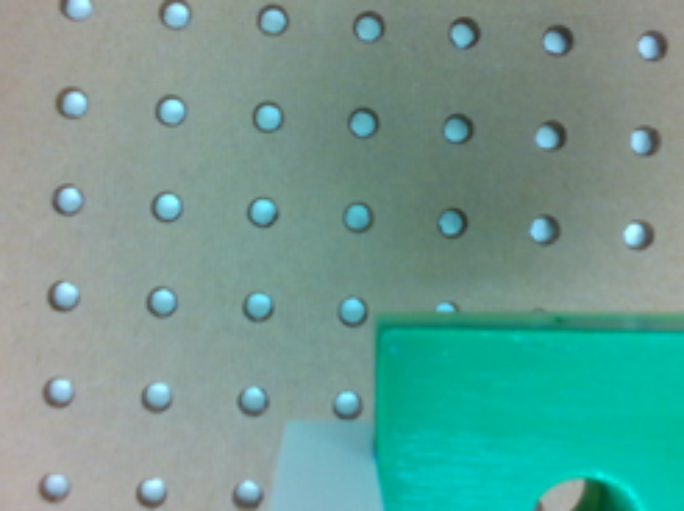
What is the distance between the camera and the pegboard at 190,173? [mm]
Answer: 225mm.
